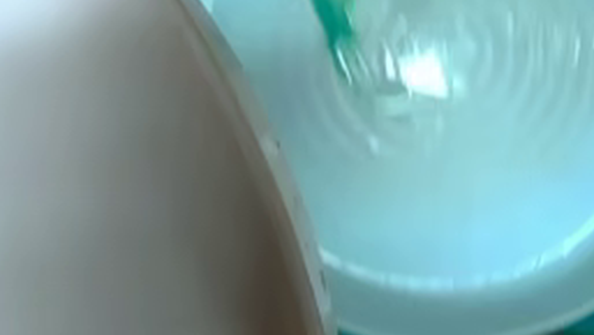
- What's the z-distance of the spot at [370, 70] from the camera? Report lengths in centimetres. Tell me briefly.
- It's 26.0 cm away.
- What's the camera depth reading for the spot at [285, 331]? Report lengths in centimetres. Tell me briefly.
- I'd estimate 10.5 cm.
- If you stretched a string from the spot at [285, 331] straight to the spot at [428, 299], how long would it be? Report lengths in centimetres. Tell me briefly.
- Just about 16.0 cm.
- Can you tell how far the spot at [428, 299] is from the camera? Report lengths in centimetres. Tell me briefly.
- Looks like 25.6 cm.
- I want the one farther from the camera, the spot at [301, 47] or the spot at [26, 169]. Tell me briefly.
- The farther one is the spot at [301, 47].
